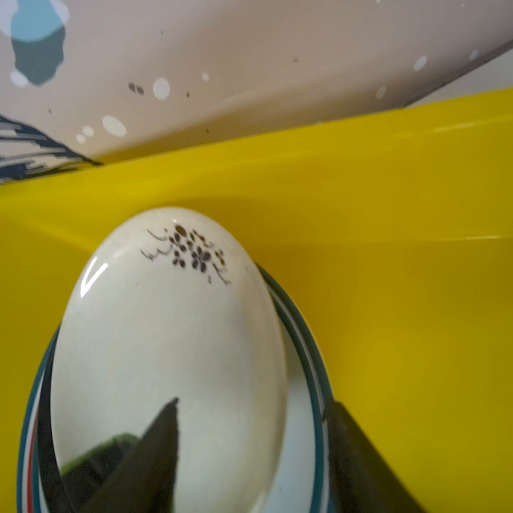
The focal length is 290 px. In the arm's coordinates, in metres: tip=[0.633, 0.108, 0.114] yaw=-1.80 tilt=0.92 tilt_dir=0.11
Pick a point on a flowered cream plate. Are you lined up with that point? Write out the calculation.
Flowered cream plate: pixel (164, 332)
Spot straight below the gripper: (270, 410)
Offset right in the picture ≈ -0.060 m
Offset up in the picture ≈ 0.031 m
Picture right, in the arm's axes = (cos(yaw), sin(yaw)) = (cos(-1.80), sin(-1.80)) = (-0.227, -0.974)
Picture up, in the arm's axes = (-sin(yaw), cos(yaw)) = (0.974, -0.227)
Move = offset right · picture right + offset up · picture up = -0.060 · (-0.227, -0.974) + 0.031 · (0.974, -0.227) = (0.044, 0.051) m
Target = tip + move = (0.633, 0.108) + (0.044, 0.051) = (0.677, 0.159) m
Length of the move = √(0.044² + 0.051²) = 0.067 m
Lined up (within 0.02 m)? 0.067 ≥ 0.02, so no
